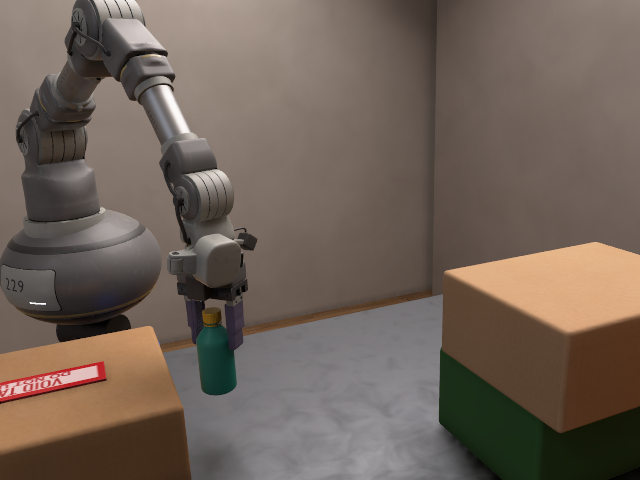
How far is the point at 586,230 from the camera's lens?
2279 millimetres

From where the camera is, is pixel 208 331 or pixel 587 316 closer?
pixel 587 316

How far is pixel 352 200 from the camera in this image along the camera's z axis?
3141 millimetres

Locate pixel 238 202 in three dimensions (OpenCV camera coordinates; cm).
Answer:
(-40.0, -18.4, 289.4)

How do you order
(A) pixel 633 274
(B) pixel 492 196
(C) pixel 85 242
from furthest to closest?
(B) pixel 492 196, (C) pixel 85 242, (A) pixel 633 274

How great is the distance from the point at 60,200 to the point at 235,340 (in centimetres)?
54.4

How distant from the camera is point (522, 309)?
28.01 inches

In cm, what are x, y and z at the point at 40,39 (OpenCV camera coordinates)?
(-113.7, -81.5, 239.6)

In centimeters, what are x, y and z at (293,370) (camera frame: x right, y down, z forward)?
(-5.1, 25.2, 113.8)

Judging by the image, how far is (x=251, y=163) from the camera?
2.872m

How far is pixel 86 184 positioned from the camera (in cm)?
122.0

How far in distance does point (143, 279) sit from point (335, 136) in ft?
6.279

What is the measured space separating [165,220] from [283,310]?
79.7 centimetres

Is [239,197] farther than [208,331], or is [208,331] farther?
[239,197]

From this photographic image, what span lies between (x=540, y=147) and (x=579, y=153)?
20.6 cm

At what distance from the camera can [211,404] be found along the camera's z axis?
3.387ft

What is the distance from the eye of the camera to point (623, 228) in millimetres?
2122

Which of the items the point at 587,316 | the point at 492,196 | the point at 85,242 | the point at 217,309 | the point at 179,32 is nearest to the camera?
the point at 587,316

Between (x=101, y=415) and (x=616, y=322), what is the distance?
649mm

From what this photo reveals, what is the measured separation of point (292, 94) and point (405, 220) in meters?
0.962

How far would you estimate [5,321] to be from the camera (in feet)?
8.543

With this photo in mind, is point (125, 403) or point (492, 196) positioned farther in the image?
point (492, 196)

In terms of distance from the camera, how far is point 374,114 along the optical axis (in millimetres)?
3069
